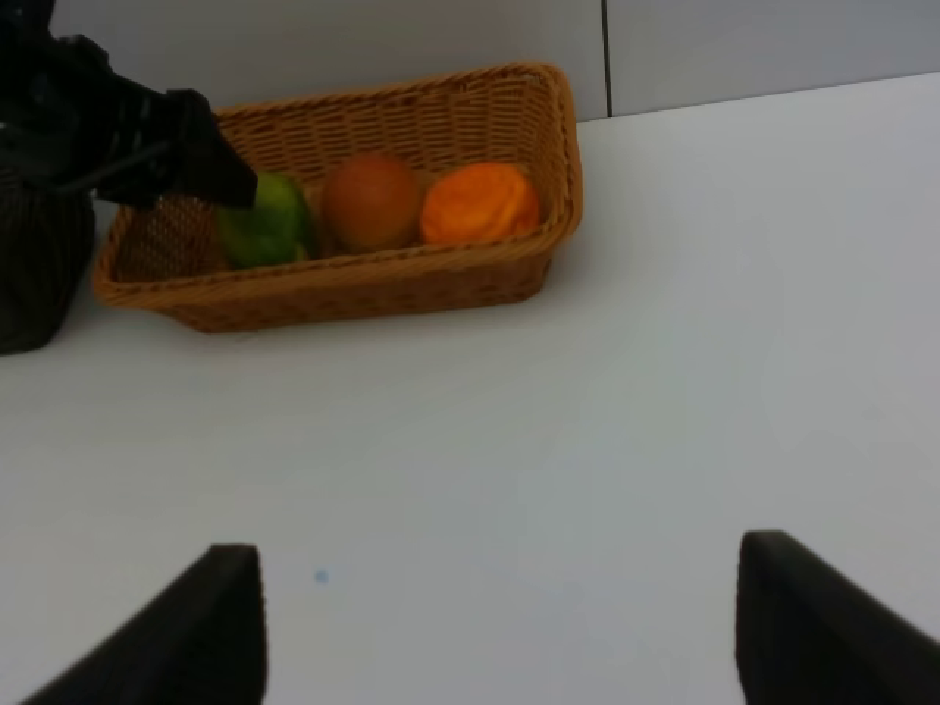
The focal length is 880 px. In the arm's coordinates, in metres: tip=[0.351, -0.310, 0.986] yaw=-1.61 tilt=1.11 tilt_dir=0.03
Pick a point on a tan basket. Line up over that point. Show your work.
Tan basket: at (367, 288)
Going straight down, the gripper lands: below the picture
Error right in the picture: about -0.096 m
Error up in the picture: about 0.314 m
Picture right, in the arm's axes = (cos(yaw), sin(yaw)) = (cos(-1.61), sin(-1.61)) = (-0.039, -0.999)
Picture up, in the arm's axes = (-sin(yaw), cos(yaw)) = (0.999, -0.039)
Move = error right * picture right + error up * picture up = -0.096 * (-0.039, -0.999) + 0.314 * (0.999, -0.039) = (0.317, 0.084) m
Goal = tip + move = (0.351, -0.310) + (0.317, 0.084) = (0.668, -0.226) m
Length of the move = sqrt(0.317^2 + 0.084^2) = 0.328 m
Already lined up (within 0.02 m)? 0.328 >= 0.02, so no
